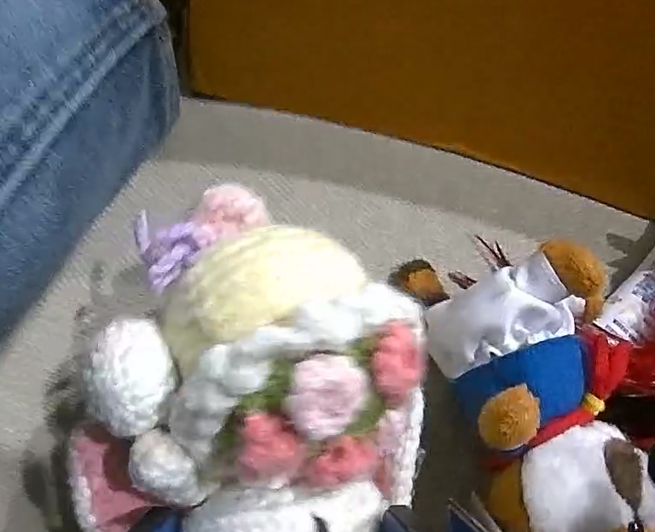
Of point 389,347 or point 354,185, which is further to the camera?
point 354,185

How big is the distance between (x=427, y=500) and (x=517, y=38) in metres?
0.156

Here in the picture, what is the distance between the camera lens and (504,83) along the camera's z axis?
0.222m

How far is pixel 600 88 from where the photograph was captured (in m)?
0.215

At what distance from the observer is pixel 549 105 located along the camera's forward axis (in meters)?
0.227

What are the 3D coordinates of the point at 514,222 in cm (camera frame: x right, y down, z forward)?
(7.6, -1.9, 25.1)

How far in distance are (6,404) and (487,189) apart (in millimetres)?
197

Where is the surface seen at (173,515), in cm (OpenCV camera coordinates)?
(-3.2, 5.1, 12.2)

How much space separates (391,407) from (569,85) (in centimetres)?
15.3

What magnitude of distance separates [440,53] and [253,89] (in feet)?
0.233

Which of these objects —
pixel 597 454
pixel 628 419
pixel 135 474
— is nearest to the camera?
pixel 135 474

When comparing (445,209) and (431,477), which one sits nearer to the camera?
(431,477)

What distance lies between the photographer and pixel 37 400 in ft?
0.589

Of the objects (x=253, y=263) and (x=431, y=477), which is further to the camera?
(x=431, y=477)

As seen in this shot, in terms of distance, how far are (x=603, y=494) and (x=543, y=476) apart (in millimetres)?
19

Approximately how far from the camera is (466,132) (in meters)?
0.246

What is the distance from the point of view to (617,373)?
18.1 centimetres

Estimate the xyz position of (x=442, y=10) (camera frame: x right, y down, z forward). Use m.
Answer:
(0.039, -0.087, 0.199)

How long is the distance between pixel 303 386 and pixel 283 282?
0.021m

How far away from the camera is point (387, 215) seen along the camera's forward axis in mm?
240

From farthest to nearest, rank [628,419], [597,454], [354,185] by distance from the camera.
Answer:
[354,185] → [628,419] → [597,454]

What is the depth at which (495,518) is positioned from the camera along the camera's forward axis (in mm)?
168

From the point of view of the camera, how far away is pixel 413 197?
0.807 ft
